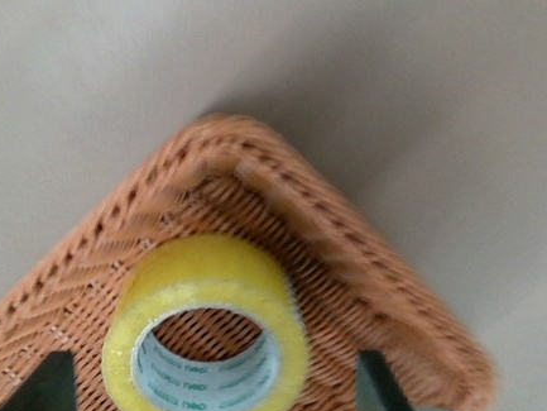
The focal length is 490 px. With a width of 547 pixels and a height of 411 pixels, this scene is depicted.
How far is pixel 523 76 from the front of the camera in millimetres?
286

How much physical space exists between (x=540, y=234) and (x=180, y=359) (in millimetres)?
244

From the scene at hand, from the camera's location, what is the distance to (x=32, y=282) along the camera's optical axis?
9.25 inches

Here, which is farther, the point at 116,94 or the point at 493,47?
the point at 493,47

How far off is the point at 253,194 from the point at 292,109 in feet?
0.172

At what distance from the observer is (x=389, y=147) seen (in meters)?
0.289

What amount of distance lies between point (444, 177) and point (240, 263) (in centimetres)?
13.6

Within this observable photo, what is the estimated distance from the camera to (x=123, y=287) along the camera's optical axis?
11.09 inches

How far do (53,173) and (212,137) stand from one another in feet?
0.365

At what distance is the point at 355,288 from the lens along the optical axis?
299 mm

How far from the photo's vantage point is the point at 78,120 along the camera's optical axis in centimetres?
25.8

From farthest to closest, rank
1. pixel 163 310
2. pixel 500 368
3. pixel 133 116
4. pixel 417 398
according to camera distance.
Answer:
pixel 500 368 > pixel 417 398 > pixel 133 116 > pixel 163 310

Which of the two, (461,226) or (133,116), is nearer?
(133,116)

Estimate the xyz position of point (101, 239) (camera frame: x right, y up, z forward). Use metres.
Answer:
(-0.080, -0.016, 0.224)

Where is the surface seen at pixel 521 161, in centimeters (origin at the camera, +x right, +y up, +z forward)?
(15.1, 2.7, 30.4)

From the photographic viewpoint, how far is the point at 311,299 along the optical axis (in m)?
0.311

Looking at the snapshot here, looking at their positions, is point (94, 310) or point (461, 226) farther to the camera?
point (461, 226)

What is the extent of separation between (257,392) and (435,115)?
0.618ft

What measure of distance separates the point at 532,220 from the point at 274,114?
0.594 feet

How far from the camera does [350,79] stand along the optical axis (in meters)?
0.271

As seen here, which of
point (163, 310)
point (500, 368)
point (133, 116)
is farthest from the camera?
point (500, 368)

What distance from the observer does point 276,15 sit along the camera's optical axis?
0.252 meters

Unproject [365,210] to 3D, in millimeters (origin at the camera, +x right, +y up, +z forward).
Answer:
(56, -3, 303)
